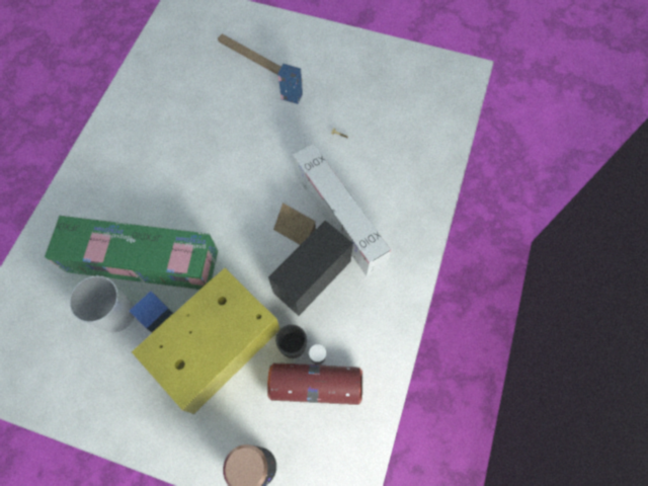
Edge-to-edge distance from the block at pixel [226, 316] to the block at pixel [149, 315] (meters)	0.020 meters
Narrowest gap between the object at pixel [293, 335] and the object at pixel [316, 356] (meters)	0.007 meters
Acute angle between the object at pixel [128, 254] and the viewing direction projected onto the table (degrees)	81°
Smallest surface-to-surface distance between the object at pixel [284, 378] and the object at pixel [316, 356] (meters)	0.005 meters
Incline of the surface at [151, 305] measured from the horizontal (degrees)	0°
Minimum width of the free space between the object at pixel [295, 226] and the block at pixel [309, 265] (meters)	0.016 meters
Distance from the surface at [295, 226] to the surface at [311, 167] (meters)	0.099 meters
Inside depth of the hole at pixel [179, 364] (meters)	0.018 meters
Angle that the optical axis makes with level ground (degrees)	68°
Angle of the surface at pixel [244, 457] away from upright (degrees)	90°
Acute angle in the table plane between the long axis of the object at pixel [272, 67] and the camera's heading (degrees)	54°
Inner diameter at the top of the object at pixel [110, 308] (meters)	0.066 meters
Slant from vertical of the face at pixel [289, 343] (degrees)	90°
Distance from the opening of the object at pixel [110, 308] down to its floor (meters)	0.081 meters
